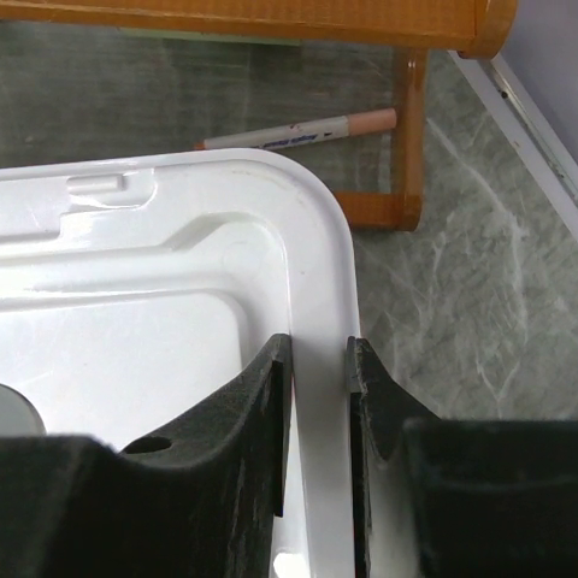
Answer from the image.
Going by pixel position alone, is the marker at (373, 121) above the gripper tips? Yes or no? yes
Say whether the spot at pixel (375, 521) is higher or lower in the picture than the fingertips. lower
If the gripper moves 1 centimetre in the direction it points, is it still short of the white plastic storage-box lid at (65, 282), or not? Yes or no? yes
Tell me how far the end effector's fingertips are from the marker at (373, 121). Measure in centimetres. 21.0
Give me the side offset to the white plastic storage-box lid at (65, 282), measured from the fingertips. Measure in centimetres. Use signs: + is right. -8.0
